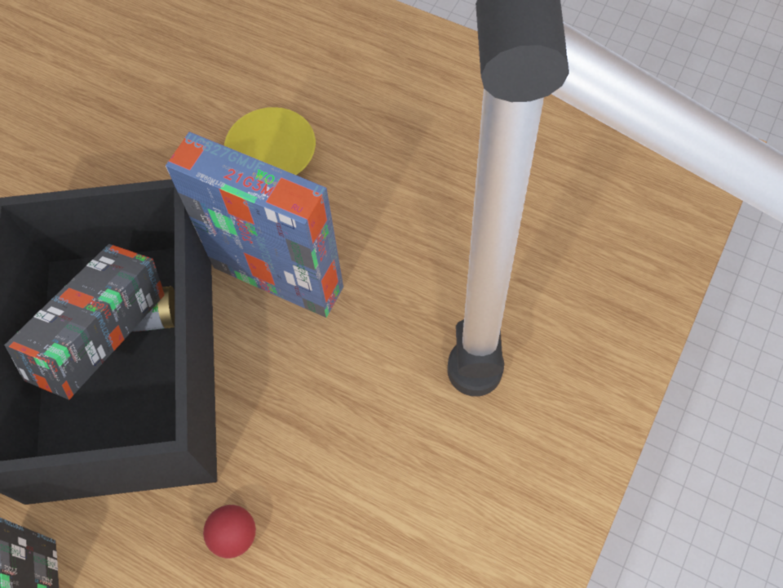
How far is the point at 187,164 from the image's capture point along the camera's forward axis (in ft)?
3.40

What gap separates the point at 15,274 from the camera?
116.5cm

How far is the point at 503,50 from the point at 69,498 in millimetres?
888

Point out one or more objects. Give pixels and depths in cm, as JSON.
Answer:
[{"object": "box", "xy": [86, 321], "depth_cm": 107.4}, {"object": "ball", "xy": [229, 531], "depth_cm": 106.0}]

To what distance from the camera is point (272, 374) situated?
3.989 ft

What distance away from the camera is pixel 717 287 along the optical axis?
1.92 meters

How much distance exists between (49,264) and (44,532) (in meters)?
0.40

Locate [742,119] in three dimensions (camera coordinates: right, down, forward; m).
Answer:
(0.872, -0.433, 2.109)

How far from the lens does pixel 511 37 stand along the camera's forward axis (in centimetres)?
55.5

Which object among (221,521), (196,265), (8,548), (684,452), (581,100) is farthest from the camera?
(684,452)

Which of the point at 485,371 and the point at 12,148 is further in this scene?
the point at 12,148

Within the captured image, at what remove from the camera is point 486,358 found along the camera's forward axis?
1.09 m

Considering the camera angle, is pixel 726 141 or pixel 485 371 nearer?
pixel 726 141

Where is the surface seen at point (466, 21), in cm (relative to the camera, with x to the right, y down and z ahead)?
(19.9, -72.4, 226.0)

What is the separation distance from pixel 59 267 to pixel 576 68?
95.7 cm

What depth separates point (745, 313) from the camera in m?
1.89

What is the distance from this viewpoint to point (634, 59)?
7.202 feet

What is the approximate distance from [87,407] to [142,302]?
0.18 metres
